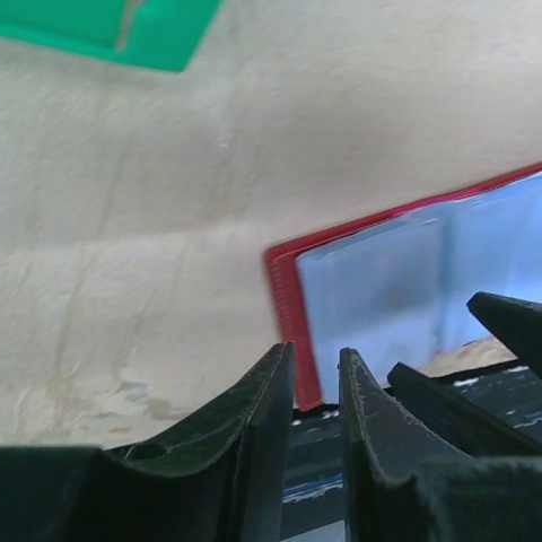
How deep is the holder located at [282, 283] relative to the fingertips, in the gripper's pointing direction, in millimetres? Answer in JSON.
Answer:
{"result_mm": 53}
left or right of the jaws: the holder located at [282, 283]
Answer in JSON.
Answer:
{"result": "left"}
